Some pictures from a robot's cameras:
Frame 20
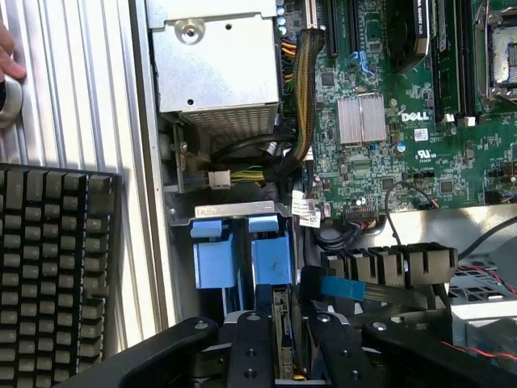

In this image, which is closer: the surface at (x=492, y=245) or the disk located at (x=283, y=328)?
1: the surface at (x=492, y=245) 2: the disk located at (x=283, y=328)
2

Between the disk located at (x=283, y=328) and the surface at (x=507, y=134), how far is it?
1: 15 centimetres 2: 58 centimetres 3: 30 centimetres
3

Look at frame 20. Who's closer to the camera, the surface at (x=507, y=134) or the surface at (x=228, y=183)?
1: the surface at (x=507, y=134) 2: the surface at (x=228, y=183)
2

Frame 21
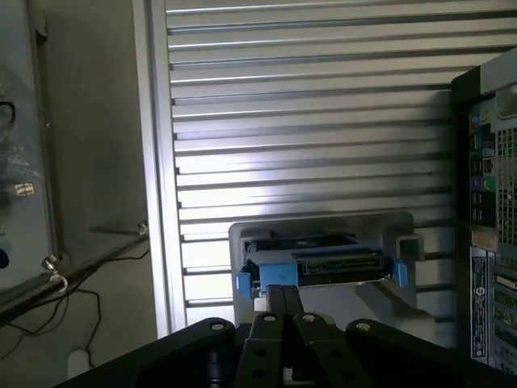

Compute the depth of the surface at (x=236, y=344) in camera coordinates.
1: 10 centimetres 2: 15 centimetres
1

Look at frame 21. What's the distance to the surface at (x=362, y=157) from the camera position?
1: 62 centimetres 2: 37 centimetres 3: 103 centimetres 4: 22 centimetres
2

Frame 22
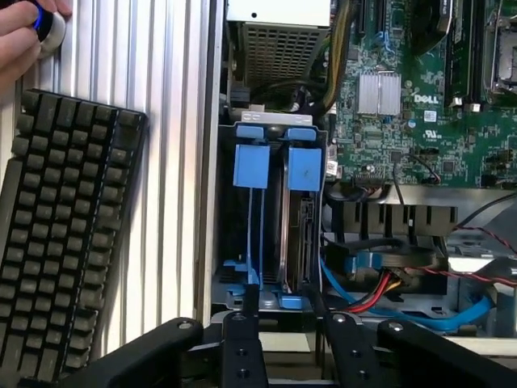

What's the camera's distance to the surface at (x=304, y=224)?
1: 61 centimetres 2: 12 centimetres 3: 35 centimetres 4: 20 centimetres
4

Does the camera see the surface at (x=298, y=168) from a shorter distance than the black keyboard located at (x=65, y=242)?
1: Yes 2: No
1

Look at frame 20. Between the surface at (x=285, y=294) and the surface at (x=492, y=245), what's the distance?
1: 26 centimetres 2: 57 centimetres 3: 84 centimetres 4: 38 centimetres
1

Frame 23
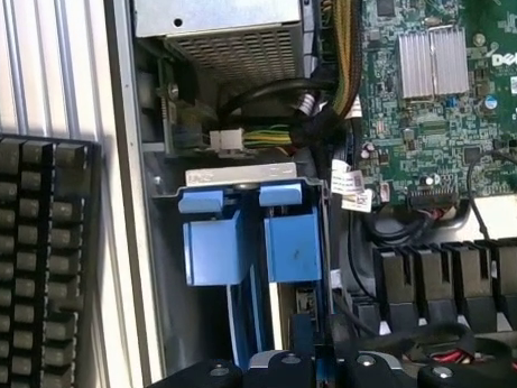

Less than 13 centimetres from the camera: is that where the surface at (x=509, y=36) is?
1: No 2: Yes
1

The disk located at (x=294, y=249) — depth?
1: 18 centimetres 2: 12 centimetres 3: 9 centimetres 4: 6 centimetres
1

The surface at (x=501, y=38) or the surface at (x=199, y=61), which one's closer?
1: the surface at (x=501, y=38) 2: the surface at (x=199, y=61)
2

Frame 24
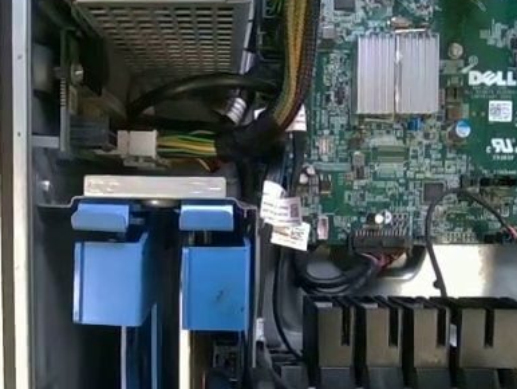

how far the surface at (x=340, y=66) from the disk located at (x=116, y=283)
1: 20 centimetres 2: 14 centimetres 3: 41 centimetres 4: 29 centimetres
1

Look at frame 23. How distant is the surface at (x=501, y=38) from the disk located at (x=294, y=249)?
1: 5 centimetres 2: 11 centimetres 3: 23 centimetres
3

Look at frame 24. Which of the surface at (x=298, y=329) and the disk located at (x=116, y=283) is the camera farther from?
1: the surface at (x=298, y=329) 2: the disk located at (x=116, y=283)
1

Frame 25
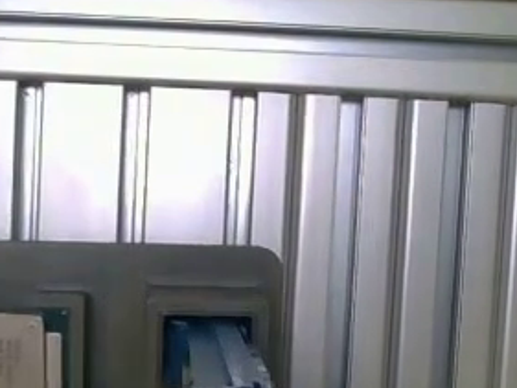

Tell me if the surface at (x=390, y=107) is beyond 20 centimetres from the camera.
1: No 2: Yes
2

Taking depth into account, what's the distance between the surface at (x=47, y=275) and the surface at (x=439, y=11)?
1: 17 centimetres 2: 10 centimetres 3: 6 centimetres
1

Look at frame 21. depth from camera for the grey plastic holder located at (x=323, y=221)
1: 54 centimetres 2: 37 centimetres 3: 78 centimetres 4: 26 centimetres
2

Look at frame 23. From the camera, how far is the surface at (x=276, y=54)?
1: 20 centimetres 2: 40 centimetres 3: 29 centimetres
1

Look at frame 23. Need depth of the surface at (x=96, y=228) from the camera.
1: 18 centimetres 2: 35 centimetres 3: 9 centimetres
2

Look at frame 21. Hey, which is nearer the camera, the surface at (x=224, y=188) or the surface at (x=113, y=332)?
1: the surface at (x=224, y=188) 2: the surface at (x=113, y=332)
1

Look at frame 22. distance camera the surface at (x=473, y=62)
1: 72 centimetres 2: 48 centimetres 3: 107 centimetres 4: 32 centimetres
4

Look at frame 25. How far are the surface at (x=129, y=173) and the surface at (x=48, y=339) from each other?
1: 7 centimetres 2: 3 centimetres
1

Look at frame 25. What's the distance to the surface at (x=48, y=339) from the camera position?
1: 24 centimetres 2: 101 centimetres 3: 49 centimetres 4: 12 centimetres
1

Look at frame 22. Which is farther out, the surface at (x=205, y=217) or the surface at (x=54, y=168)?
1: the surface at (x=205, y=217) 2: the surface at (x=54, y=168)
2

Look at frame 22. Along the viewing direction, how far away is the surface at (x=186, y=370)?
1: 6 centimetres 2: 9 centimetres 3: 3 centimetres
2

